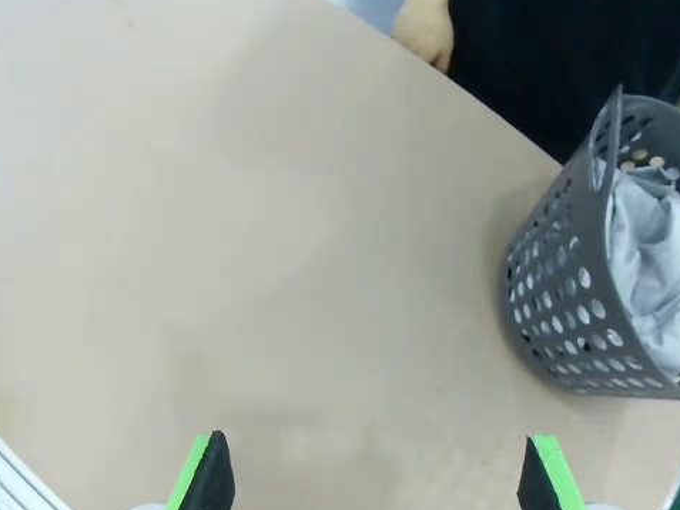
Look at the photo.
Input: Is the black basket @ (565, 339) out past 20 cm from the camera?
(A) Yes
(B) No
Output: A
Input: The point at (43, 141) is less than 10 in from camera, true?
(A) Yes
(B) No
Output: B
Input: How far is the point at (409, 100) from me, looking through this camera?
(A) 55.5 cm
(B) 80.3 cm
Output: A
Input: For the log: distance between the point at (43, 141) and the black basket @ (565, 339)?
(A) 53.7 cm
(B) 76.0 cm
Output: A
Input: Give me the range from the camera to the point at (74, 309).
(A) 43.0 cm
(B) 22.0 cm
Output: A
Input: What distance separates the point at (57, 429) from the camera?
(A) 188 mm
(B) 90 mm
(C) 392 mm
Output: C
